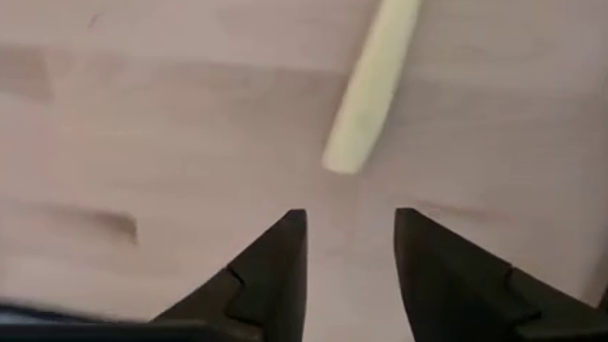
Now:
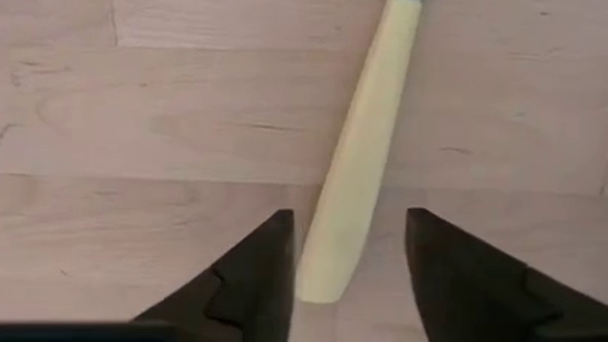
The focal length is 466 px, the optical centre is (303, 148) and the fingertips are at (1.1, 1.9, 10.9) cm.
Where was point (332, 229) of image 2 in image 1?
[354, 115]
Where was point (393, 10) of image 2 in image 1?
out of view
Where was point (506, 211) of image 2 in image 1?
[511, 109]
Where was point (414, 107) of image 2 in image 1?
[435, 9]
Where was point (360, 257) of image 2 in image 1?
[376, 141]
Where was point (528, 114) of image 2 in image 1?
[536, 21]
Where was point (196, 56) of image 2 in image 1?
out of view
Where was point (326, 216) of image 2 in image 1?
[352, 100]
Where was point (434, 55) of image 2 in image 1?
out of view
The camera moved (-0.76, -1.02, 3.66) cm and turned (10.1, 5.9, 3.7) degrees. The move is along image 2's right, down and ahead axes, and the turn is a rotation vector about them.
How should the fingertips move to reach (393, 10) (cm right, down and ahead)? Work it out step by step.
Match in image 1: out of view, so can't triangulate
Estimated depth ≈ 15.1 cm
Right of the camera = (x − centre x) × depth / focal length = (393 − 303) × 15.1 / 466 = 2.9 cm
Down from the camera = (y − centre y) × depth / focal length = (10 − 148) × 15.1 / 466 = -4.5 cm
From the fingertips = (right, down, depth) − fingertips = (2.9, -4.5, 15.1) − (1.1, 1.9, 10.9) = (1.8, -6.4, 4.2) cm
Between the fingers? no
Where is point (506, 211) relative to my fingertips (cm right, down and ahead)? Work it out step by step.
Match in image 1: (511, 109)
Lens distortion: small
With the camera's turn undone = (511, 109) rotated by (-10.1, -5.9, -3.7) degrees = (455, 180)
Disparity in x = 455 − 506 = -51 px
Pixels from centre = 455 − 303 = 152 px
Depth = (focal length × move right − pixels from centre × move ahead) / disparity = (466 × (-0.76) − 152 × 3.66) / (-51) = (-354.16 − 556.32) / (-51) = -910.48 / (-51) = 17.9 cm
Right of the camera = (x − centre x) × depth / focal length = (506 − 303) × 17.9 / 466 = 7.8 cm
Down from the camera = (y − centre y) × depth / focal length = (211 − 148) × 17.9 / 466 = 2.4 cm
From the fingertips = (right, down, depth) − fingertips = (7.8, 2.4, 17.9) − (1.1, 1.9, 10.9) = (6.7, 0.5, 7.0) cm
Between the fingers? no
